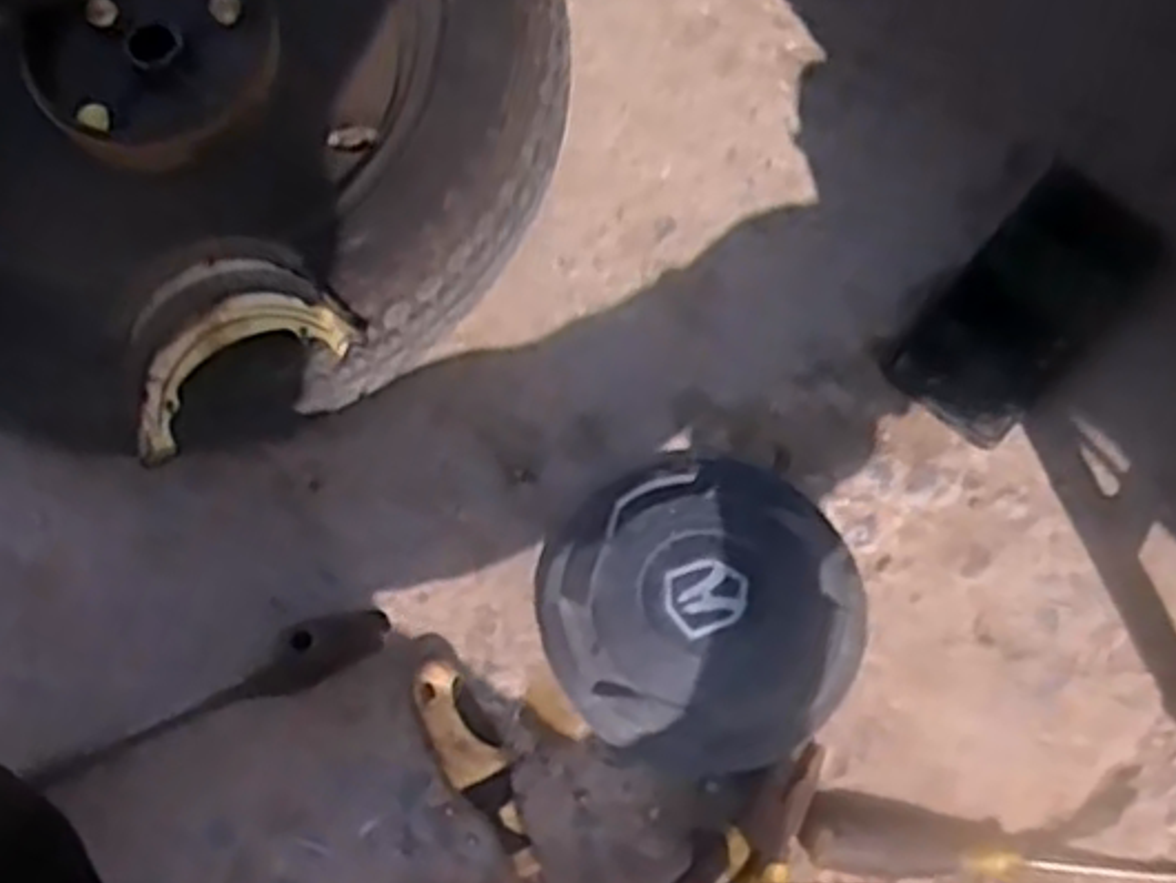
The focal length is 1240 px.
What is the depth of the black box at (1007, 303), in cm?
68.8
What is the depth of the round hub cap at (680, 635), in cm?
63.9
